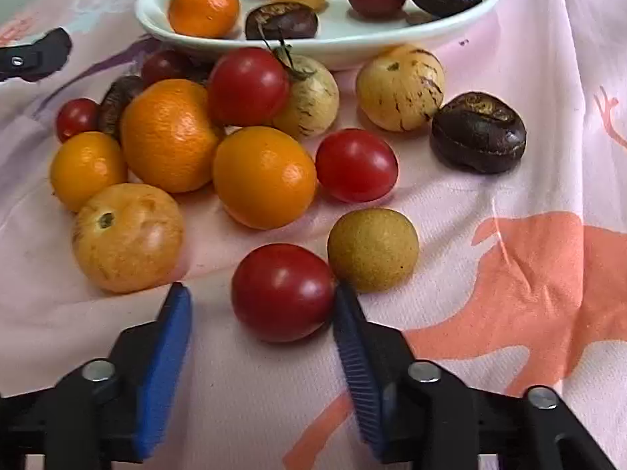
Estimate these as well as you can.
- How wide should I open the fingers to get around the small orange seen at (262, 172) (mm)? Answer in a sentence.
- To fit around the small orange seen at (262, 172), the fingers should spread 35 millimeters.
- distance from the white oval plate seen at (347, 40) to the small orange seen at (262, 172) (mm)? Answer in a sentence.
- The distance from the white oval plate seen at (347, 40) to the small orange seen at (262, 172) is 76 millimeters.
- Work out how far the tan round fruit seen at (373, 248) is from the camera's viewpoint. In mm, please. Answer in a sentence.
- Seen from the camera, the tan round fruit seen at (373, 248) lies at a depth of 118 millimeters.
